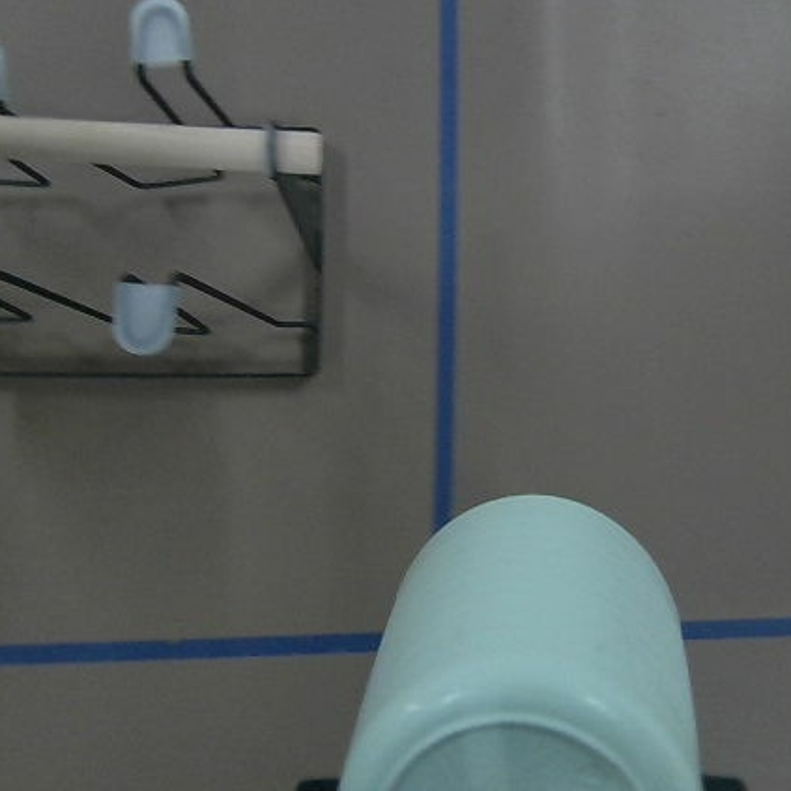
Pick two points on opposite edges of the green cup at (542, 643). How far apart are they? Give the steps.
True size ≈ 5.7 cm
Opposite edges: (382, 643), (683, 643)
Size in the image = 683 - 382 = 301 px
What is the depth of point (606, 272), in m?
0.48
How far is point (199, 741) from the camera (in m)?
0.44
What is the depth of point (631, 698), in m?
0.13
